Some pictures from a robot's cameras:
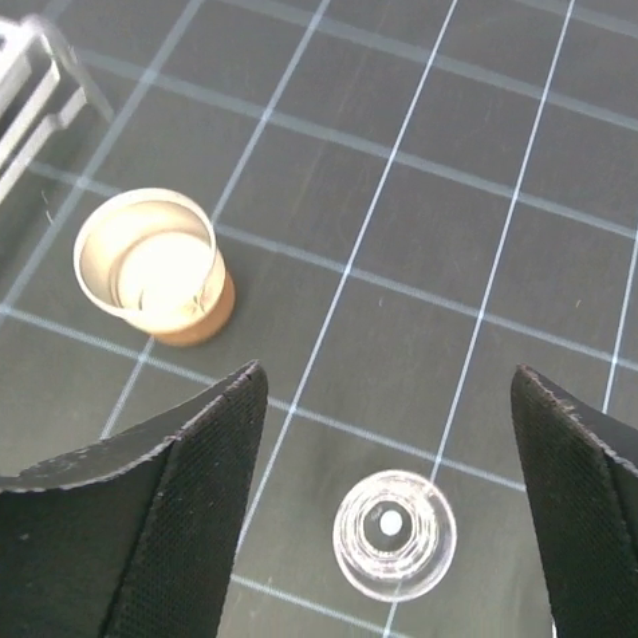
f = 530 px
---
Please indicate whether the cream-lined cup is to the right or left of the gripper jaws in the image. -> left
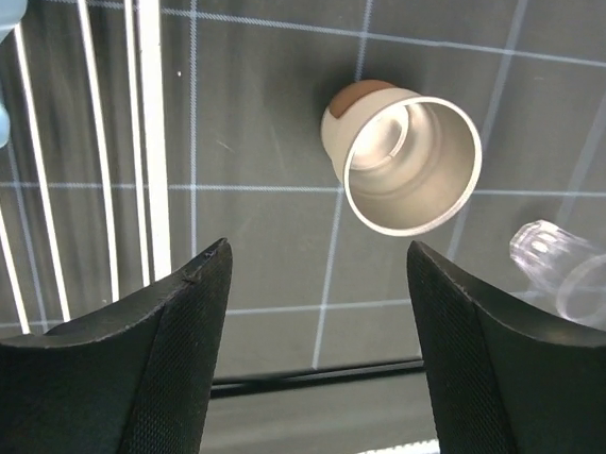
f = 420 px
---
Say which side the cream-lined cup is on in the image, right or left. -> right
